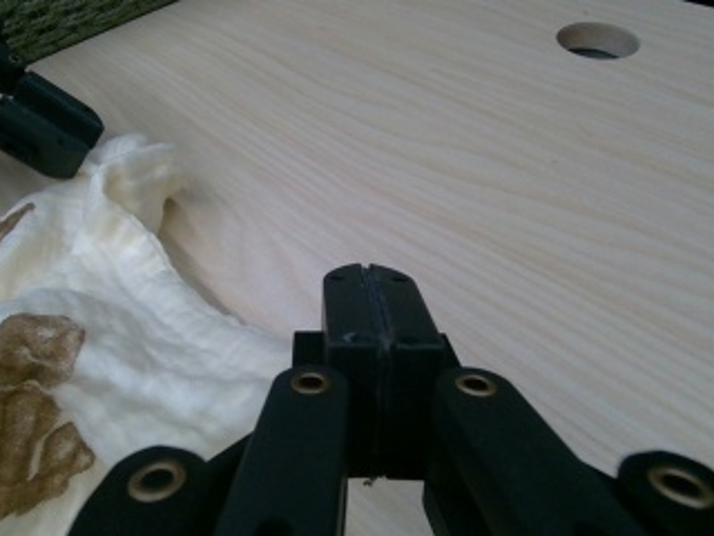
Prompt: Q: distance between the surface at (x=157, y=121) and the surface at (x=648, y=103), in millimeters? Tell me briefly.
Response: Between the surface at (x=157, y=121) and the surface at (x=648, y=103), the distance is 281 millimeters.

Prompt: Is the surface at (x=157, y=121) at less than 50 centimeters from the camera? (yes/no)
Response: Yes

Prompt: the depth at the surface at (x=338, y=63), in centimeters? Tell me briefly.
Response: The surface at (x=338, y=63) is at a depth of 31.8 centimeters.

